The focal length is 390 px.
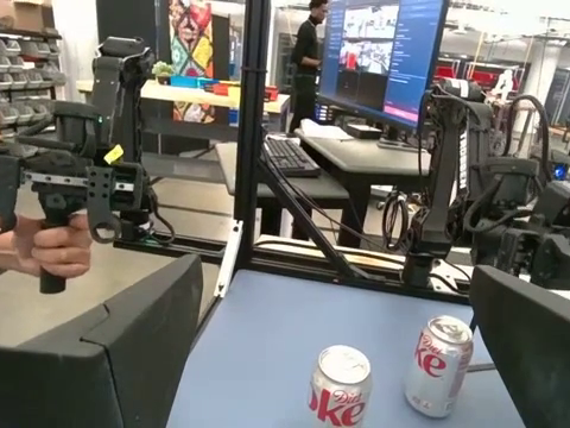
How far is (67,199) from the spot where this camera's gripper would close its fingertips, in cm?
42.6

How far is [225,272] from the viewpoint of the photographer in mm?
725

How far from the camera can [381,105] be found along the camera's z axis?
1.249m

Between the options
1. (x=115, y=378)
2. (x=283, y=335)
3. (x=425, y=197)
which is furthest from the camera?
(x=425, y=197)

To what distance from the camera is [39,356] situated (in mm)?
54

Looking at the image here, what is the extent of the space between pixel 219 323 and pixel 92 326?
59.2 cm

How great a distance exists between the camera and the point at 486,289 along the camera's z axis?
0.096m

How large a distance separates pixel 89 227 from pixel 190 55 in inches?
142.00

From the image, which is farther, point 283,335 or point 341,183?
point 341,183

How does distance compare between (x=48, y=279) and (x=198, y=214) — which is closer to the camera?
(x=48, y=279)

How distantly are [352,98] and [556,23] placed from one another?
469.2 centimetres

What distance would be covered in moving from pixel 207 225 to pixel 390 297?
2.282 m

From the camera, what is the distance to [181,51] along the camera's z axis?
364.2 centimetres

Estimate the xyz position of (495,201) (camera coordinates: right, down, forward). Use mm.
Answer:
(281, -17, 493)

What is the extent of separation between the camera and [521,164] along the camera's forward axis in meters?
0.476

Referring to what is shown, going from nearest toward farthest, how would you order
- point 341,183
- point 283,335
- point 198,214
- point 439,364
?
point 439,364
point 283,335
point 341,183
point 198,214

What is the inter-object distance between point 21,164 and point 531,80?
18.633 feet

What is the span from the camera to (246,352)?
575 millimetres

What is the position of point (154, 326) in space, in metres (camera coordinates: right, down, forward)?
(-0.025, 0.022, 0.076)

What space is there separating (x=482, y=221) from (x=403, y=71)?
2.488 ft

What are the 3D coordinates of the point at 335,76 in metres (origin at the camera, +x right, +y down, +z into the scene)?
(0.207, -0.556, 1.548)

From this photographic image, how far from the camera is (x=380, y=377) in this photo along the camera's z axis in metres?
0.546

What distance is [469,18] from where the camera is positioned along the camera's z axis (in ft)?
14.858

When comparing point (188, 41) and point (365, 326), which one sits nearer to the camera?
point (365, 326)

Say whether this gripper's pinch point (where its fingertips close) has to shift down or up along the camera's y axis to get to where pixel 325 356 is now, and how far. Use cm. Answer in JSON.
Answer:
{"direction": "down", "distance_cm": 13.4}

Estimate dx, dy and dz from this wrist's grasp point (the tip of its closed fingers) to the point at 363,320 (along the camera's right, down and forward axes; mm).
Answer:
(124, 170, 567)

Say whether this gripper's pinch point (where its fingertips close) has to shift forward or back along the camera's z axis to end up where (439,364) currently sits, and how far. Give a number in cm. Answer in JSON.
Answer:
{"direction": "forward", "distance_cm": 34.9}
